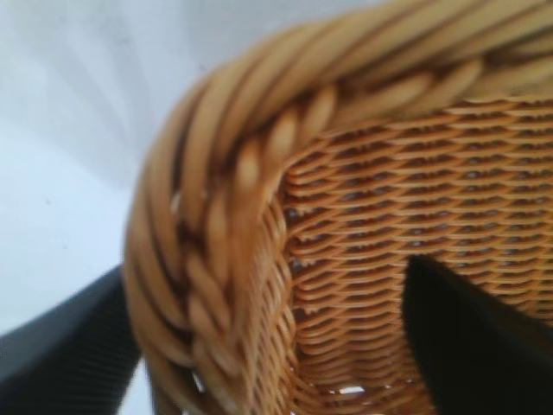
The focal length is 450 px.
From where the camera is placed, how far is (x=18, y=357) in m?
0.071

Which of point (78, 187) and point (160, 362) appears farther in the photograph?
point (78, 187)

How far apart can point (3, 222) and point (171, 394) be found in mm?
119

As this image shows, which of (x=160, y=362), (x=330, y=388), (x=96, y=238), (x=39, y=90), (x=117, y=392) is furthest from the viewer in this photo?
(x=330, y=388)

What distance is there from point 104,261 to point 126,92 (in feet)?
0.210

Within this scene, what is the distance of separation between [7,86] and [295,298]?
0.385 feet

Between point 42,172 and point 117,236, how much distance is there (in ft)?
0.109

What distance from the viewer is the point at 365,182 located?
5.85 inches

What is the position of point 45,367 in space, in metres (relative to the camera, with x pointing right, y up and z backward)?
(-0.036, -0.026, -0.068)

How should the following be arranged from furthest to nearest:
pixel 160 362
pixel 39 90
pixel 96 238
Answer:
pixel 96 238
pixel 39 90
pixel 160 362

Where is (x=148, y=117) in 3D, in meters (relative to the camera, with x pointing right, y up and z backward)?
(-0.045, 0.026, -0.151)

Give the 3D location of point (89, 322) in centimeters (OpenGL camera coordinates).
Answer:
(-3.6, -2.4, -8.5)

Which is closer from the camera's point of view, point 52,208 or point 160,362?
point 160,362

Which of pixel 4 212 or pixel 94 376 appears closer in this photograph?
pixel 94 376

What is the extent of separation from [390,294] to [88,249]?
114mm

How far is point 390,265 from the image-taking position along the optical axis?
0.166 metres

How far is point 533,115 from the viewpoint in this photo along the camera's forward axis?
6.03 inches

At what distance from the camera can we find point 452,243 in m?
0.167

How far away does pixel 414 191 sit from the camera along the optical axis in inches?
6.11

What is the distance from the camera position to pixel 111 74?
14.4cm

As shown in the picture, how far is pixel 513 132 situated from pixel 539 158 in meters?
0.017

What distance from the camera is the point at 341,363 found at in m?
0.182

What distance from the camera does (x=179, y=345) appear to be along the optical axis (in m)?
0.068
